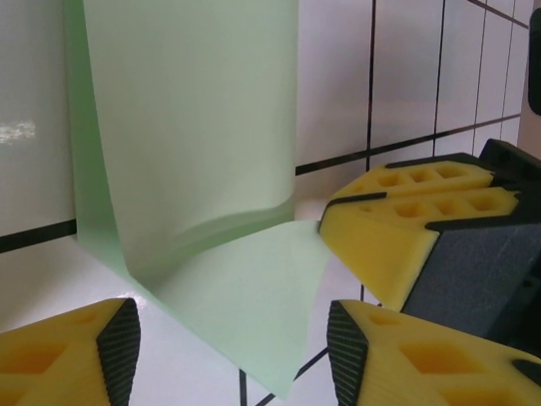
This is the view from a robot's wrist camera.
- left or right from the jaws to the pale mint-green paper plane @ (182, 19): left
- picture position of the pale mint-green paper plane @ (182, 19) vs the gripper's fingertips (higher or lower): higher
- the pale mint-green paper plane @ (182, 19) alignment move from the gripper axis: left by 1.5 cm and up by 6.1 cm
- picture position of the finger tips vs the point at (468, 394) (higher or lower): higher
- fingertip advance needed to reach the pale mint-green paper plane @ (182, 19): 5.8 cm
